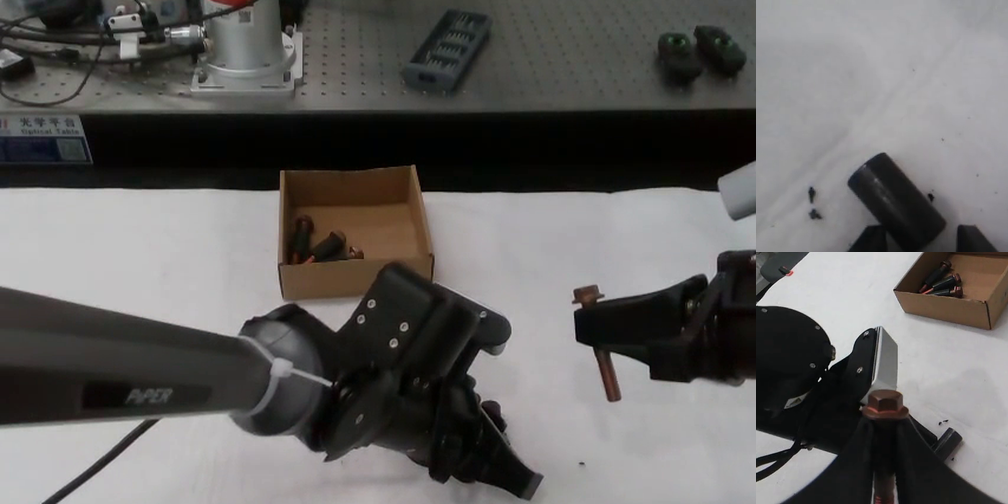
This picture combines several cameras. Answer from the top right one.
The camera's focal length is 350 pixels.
Q1. The sleeve at column 896, row 203 — real length, in m? Number only.
A1. 0.034

Q2. What does the sleeve at column 896, row 203 measure across, in m? Number only.
A2. 0.017

Q3. In this picture, how far from the camera is the sleeve at column 896, row 203, in m? Number only.
A3. 0.116

